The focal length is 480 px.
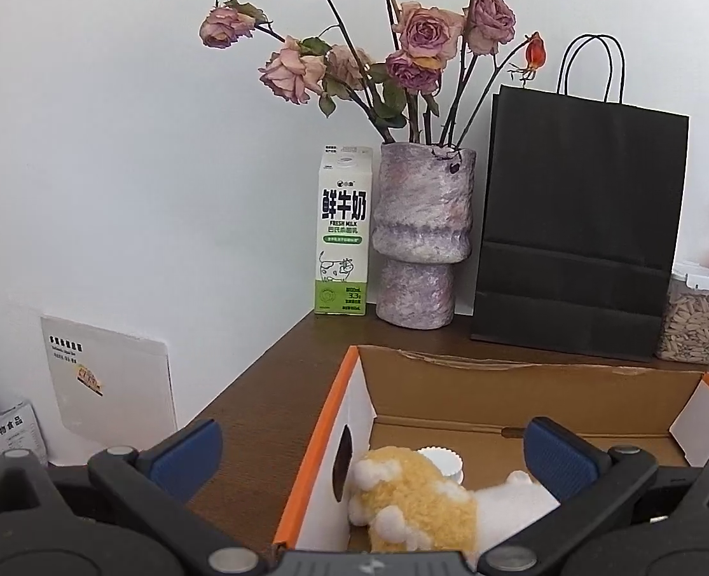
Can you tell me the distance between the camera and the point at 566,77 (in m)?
0.552

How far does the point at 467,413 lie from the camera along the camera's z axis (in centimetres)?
39.5

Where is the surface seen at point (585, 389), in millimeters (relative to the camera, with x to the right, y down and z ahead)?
(200, 87, 372)

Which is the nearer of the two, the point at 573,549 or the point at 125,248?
the point at 573,549

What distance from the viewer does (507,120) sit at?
0.547 meters

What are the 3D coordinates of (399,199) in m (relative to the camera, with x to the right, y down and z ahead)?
(0.056, -0.112, 0.592)

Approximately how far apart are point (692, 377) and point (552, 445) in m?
0.353

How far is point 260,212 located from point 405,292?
0.301 meters

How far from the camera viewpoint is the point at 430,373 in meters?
0.389

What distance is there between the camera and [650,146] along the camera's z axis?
19.30 inches

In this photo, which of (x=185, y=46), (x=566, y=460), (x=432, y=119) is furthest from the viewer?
(x=185, y=46)

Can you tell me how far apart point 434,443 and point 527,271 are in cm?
29.0

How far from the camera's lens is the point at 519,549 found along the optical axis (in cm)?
5.9

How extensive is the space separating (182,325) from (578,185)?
73.5cm

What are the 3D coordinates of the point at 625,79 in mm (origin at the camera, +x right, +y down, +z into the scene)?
(393, -311, 568)

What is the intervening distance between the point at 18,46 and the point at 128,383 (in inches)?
35.05

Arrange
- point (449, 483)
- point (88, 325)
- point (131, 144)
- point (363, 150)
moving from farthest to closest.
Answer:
1. point (88, 325)
2. point (131, 144)
3. point (363, 150)
4. point (449, 483)

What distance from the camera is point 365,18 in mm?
651

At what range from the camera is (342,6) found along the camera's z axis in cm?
65.4

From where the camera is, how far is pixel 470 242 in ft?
2.108

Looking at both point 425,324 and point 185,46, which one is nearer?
point 425,324

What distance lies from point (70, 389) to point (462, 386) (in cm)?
107.4

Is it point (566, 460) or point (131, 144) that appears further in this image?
point (131, 144)
